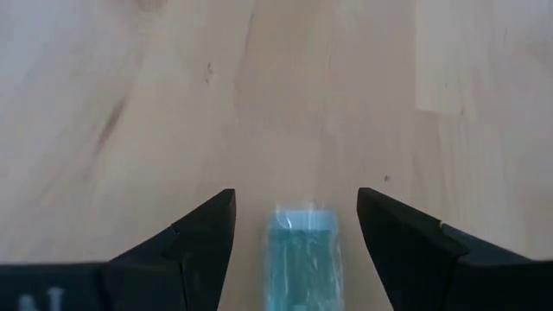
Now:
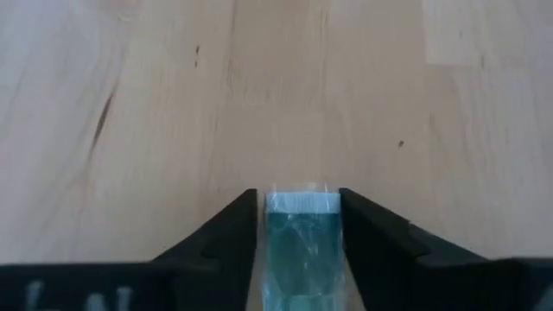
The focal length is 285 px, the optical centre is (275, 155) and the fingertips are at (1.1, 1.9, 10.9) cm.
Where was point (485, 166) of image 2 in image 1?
[457, 208]
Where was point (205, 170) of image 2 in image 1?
[203, 180]
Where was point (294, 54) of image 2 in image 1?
[299, 84]
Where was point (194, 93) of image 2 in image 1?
[202, 108]
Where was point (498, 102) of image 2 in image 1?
[473, 151]
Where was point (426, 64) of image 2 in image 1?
[414, 109]
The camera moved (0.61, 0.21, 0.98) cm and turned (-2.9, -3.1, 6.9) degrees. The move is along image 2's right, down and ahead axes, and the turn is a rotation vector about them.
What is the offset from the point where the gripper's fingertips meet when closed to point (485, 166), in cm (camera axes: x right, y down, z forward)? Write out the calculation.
Same point in image 1: (457, 208)
Lens distortion: small
With the camera's turn undone = (457, 208) rotated by (2.9, 3.1, -6.9) degrees = (483, 171)
Parallax in y = 171 - 166 = 5 px, too small to triangulate
Depth by eye ≈ 12.0 cm
Right of the camera ≈ 9.0 cm
Down from the camera ≈ 0.5 cm
From the fingertips = (right, down, depth) - fingertips = (9.0, 0.5, 12.0) - (1.1, 1.9, 10.9) = (7.9, -1.4, 1.1) cm
Between the fingers? no
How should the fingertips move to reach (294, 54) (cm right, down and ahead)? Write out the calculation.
Same point in image 1: (299, 84)
Lens distortion: small
With the camera's turn undone = (299, 84) rotated by (2.9, 3.1, -6.9) degrees = (305, 65)
Parallax in x = 305 - 294 = 11 px
Pixels from centre = 305 - 275 = 30 px
Depth = (focal length * move right - pixels from centre * move ahead) / parallax = (285 * 0.61 - 30 * 0.98) / 11 = (173.85 - 29.4) / 11 = 144.45 / 11 = 13.1 cm
Right of the camera = (x - centre x) * depth / focal length = (294 - 275) * 13.1 / 285 = 0.9 cm
Down from the camera = (y - centre y) * depth / focal length = (54 - 155) * 13.1 / 285 = -4.6 cm
From the fingertips = (right, down, depth) - fingertips = (0.9, -4.6, 13.1) - (1.1, 1.9, 10.9) = (-0.2, -6.5, 2.2) cm
Between the fingers? no
